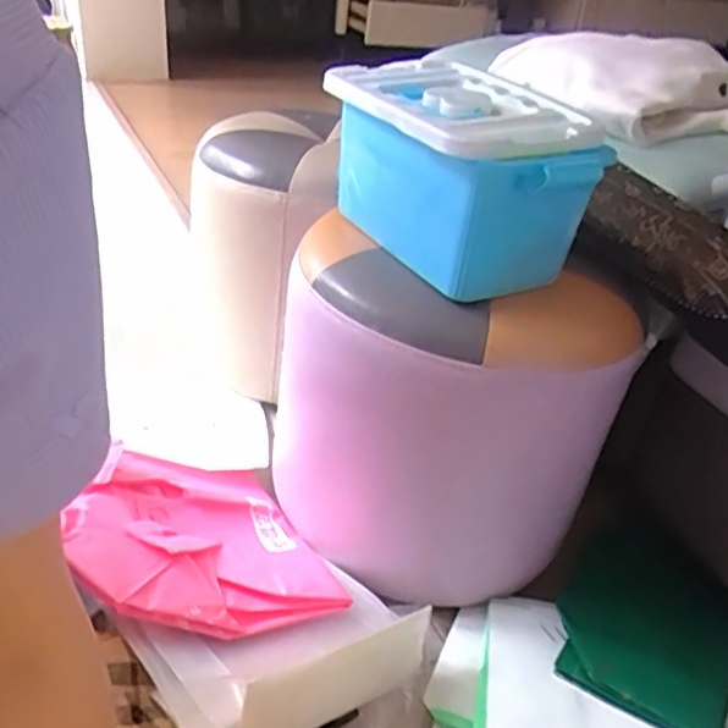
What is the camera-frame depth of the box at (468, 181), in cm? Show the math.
Opposite edges: (338, 159), (616, 157)
Physical span across the line of sight ≈ 26.0 cm
Span in pixels = √((616 - 338)² + (159 - 157)²) = 278 px
Focal length ≈ 710 px
Depth = focal length · physical span / span in pixels = 710 · 26.0 / 278 = 66.4 cm
